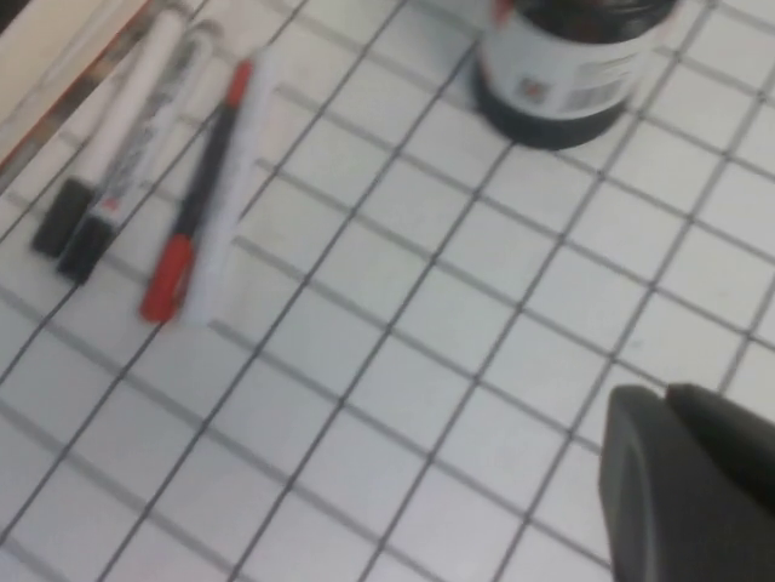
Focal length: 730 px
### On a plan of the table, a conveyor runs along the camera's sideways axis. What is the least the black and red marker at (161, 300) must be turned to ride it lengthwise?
78 degrees

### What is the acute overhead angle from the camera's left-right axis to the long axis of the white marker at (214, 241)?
80 degrees

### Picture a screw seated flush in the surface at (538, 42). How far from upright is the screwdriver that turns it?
88 degrees

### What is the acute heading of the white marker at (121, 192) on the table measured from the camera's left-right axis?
70 degrees

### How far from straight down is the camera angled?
21 degrees

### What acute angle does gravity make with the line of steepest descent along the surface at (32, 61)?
6 degrees

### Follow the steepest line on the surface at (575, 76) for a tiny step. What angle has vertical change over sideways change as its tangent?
90 degrees

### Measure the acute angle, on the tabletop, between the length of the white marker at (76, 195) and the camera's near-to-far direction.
25 degrees

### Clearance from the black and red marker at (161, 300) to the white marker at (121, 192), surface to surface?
1.3 cm

